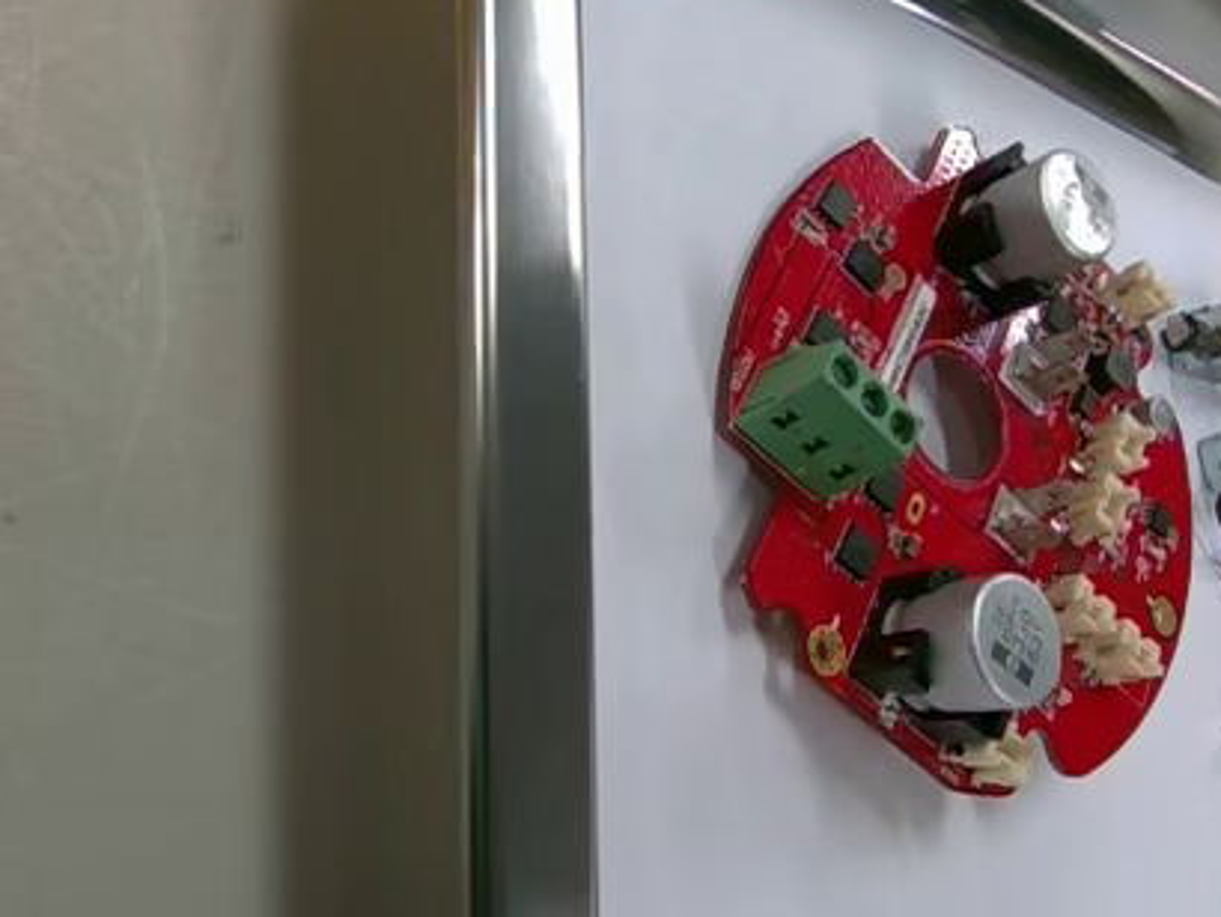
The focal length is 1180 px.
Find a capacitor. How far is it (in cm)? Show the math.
Pixel: (1055, 215)
Opposite edges: (959, 272), (1102, 187)
Size in pixels = sqrt((1102 - 959)**2 + (272 - 187)**2) = 166 px
True size ~ 2.3 cm
Depth = focal length * true size / size in pixels = 1180 * 2.3 / 166 = 16.3 cm
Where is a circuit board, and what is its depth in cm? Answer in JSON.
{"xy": [811, 260], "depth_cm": 15.9}
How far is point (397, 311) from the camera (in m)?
0.12
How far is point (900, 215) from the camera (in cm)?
17.0
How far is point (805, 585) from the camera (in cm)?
15.0
